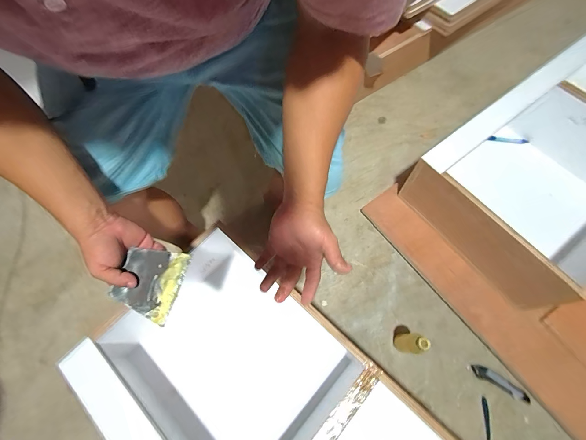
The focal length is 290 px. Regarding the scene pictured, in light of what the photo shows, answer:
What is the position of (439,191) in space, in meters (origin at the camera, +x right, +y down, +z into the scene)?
(0.427, -0.084, 0.830)

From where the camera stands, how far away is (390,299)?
892 mm

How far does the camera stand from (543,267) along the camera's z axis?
67.4 centimetres

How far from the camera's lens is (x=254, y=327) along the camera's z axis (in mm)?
928

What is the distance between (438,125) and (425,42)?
37.8 centimetres

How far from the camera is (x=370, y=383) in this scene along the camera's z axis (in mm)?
625

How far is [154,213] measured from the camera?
0.66 meters

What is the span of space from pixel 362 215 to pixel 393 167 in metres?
0.25

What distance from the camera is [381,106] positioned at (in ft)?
3.92

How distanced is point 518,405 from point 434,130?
954 millimetres

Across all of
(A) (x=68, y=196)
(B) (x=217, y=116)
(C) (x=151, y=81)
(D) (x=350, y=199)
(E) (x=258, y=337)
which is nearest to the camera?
(A) (x=68, y=196)

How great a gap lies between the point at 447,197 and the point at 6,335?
143.1cm

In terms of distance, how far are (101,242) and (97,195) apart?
7.0 cm

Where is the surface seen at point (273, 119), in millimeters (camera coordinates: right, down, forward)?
(-34, -173, 494)

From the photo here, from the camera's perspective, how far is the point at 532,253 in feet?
2.24

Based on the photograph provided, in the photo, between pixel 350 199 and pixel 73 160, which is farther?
pixel 350 199

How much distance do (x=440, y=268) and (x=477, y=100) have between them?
30.03 inches

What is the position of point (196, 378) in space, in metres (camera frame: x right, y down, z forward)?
(-0.281, 0.459, 0.829)

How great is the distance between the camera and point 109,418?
0.61 m

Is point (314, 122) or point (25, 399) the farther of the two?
point (25, 399)

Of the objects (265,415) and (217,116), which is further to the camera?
(217,116)

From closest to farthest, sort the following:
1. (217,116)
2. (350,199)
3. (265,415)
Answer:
(265,415)
(350,199)
(217,116)

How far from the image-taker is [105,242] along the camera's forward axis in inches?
16.27
